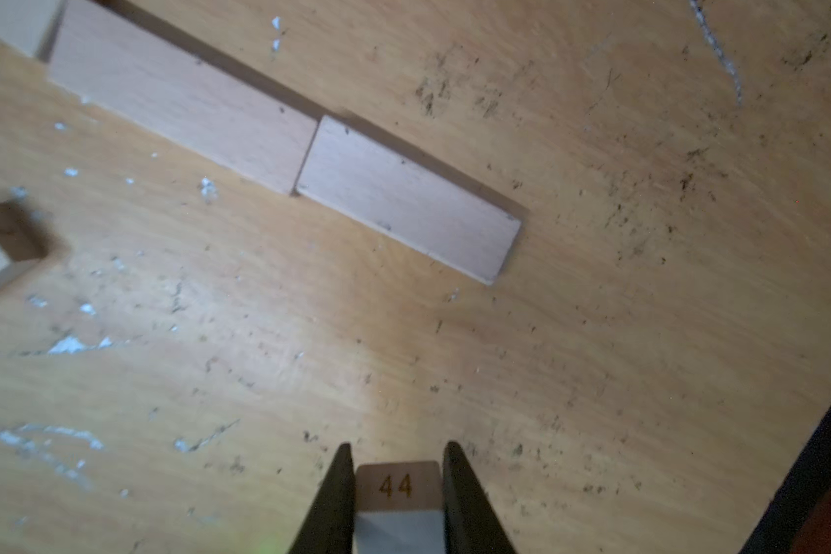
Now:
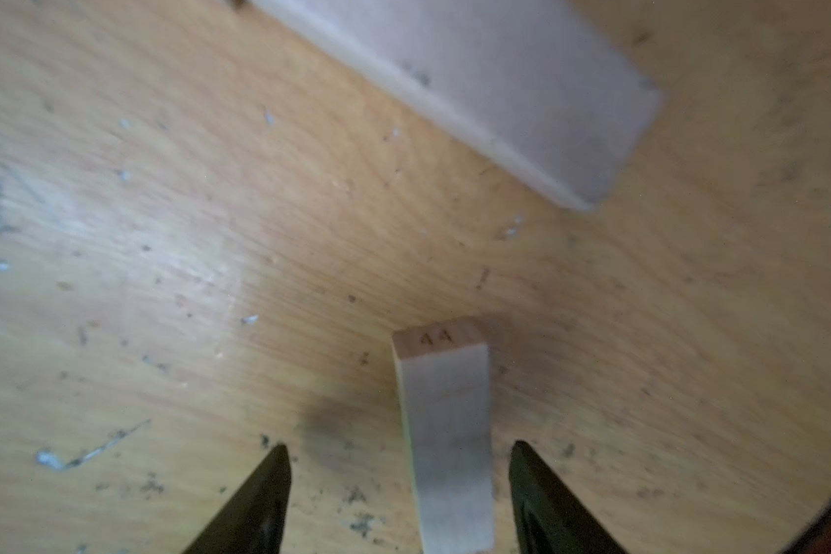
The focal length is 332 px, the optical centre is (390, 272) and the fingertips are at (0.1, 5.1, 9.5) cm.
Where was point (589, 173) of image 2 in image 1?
[485, 264]
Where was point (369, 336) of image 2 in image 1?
[370, 365]
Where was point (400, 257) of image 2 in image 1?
[386, 315]
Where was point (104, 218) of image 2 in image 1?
[227, 301]
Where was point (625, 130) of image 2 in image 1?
[502, 241]
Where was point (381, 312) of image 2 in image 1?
[377, 349]
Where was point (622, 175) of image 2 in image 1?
[515, 260]
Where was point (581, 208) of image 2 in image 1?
[486, 283]
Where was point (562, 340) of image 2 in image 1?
[498, 365]
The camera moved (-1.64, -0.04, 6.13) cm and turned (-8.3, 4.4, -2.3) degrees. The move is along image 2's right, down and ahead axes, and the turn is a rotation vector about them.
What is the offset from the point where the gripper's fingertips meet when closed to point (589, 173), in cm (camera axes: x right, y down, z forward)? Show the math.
In image 1: (485, 264)
Lens distortion: small
Without the rotation = (485, 264) rotated by (8.3, -4.4, 2.3) degrees = (460, 219)
Disparity in x = 460 − 589 = -129 px
Pixels from centre = 460 − 390 = 70 px
Depth = (focal length × move right − pixels from centre × move ahead) ÷ disparity = (332 × (-1.64) − 70 × 6.13) ÷ (-129) = (-544.48 − 429.1) ÷ (-129) = -973.58 ÷ (-129) = 7.5 cm
Right of the camera = (x − centre x) × depth ÷ focal length = (589 − 390) × 7.5 ÷ 332 = 4.5 cm
Down from the camera = (y − centre y) × depth ÷ focal length = (173 − 272) × 7.5 ÷ 332 = -2.2 cm
Offset = (right, down, depth) − fingertips = (4.5, -2.2, 7.5) − (0.1, 5.1, 9.5) = (4.4, -7.3, -2.0) cm
Between the fingers? no
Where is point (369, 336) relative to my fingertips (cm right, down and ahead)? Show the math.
In image 1: (370, 365)
Lens distortion: small
Without the rotation = (370, 365) rotated by (8.3, -4.4, 2.3) degrees = (342, 314)
Disparity in x = 342 − 369 = -27 px
Pixels from centre = 342 − 390 = -48 px
Depth = (focal length × move right − pixels from centre × move ahead) ÷ disparity = (332 × (-1.64) − (-48) × 6.13) ÷ (-27) = (-544.48 − (-294.24)) ÷ (-27) = -250.24 ÷ (-27) = 9.3 cm
Right of the camera = (x − centre x) × depth ÷ focal length = (369 − 390) × 9.3 ÷ 332 = -0.6 cm
Down from the camera = (y − centre y) × depth ÷ focal length = (336 − 272) × 9.3 ÷ 332 = 1.8 cm
Offset = (right, down, depth) − fingertips = (-0.6, 1.8, 9.3) − (0.1, 5.1, 9.5) = (-0.7, -3.3, -0.2) cm
Between the fingers? no
